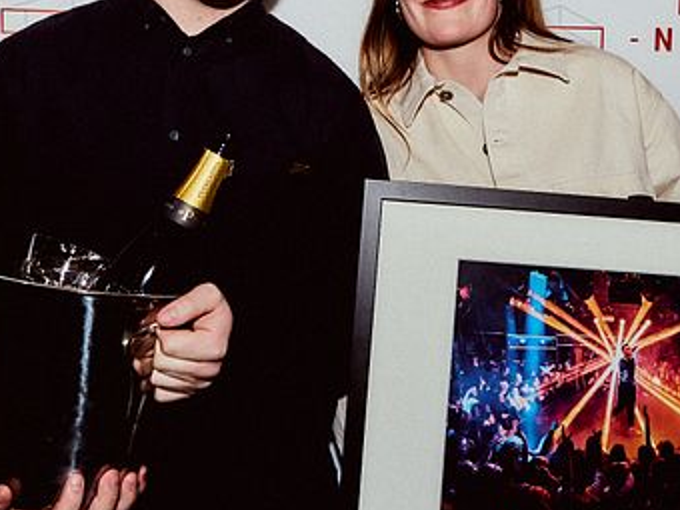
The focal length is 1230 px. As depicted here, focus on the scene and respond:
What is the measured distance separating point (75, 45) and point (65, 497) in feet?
1.99

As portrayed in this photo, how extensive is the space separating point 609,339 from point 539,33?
1.61 ft

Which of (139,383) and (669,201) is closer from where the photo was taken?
(139,383)

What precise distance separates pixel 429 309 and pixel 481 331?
7 cm

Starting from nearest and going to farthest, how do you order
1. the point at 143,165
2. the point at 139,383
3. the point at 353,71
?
the point at 139,383, the point at 143,165, the point at 353,71

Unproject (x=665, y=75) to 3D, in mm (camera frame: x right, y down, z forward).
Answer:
(545, -301, 2014)

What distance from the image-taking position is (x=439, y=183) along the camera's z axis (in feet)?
5.53

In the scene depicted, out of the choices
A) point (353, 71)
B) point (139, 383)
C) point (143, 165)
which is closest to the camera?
point (139, 383)

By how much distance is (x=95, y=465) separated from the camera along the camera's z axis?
1.30m

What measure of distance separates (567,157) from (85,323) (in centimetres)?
79

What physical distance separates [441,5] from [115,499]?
2.64 ft

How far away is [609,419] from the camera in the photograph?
1558 mm

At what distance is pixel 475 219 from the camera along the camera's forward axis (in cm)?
155

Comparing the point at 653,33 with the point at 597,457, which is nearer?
the point at 597,457

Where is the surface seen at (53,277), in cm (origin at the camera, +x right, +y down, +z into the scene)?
(-29, 2, 128)

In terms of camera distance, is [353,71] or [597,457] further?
[353,71]

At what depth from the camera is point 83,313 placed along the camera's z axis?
1211mm

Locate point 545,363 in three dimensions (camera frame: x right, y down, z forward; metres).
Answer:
(0.26, 0.14, 1.56)

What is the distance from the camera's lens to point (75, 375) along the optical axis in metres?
1.24

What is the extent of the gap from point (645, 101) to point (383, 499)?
68 cm

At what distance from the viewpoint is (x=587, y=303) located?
156 centimetres

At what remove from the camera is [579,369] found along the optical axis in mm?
1564

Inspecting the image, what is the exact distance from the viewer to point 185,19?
1634 millimetres
